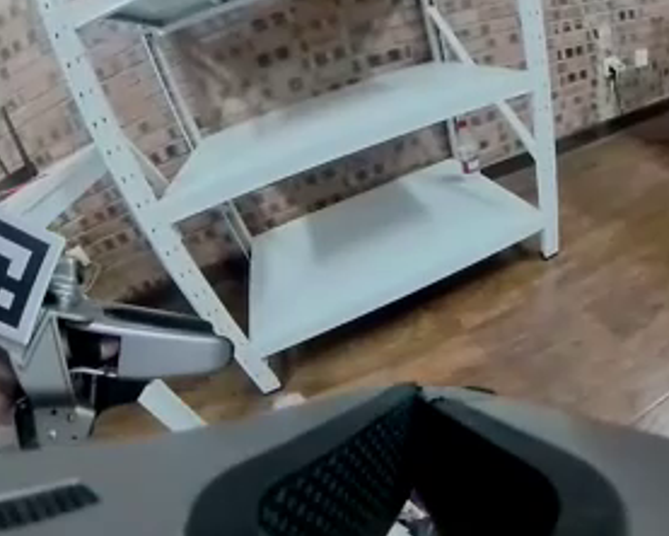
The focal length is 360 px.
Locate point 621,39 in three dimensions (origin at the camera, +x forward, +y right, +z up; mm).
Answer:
(1235, 1398, 1114)

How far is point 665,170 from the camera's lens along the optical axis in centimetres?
113.8

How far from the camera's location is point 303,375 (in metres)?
1.084

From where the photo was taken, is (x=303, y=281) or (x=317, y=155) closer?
(x=317, y=155)

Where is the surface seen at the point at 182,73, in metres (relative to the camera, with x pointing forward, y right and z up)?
(1.185, -0.568, 0.667)

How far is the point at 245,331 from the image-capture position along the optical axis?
52.57 inches

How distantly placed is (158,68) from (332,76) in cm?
61.1

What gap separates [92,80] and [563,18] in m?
1.742

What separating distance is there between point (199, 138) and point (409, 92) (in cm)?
77.3

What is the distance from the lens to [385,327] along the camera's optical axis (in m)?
1.111

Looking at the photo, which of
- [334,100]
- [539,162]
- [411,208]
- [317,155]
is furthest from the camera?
[411,208]

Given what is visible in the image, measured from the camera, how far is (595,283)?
2.987 ft

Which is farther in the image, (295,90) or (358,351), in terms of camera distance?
(295,90)

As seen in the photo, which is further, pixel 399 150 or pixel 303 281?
pixel 399 150

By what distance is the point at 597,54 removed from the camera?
127.4 centimetres

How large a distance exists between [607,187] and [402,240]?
93.2 centimetres

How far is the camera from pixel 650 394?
62.4 centimetres

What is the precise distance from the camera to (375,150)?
1.427 metres

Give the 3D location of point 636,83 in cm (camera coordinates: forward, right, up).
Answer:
(136.9, 158.6, 95.6)

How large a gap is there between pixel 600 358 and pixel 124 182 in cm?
113.1

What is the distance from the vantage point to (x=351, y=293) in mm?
999

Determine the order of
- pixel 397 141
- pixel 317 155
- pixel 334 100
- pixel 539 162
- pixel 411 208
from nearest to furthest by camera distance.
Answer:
pixel 317 155, pixel 539 162, pixel 334 100, pixel 411 208, pixel 397 141

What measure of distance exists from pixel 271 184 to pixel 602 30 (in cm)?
171.5
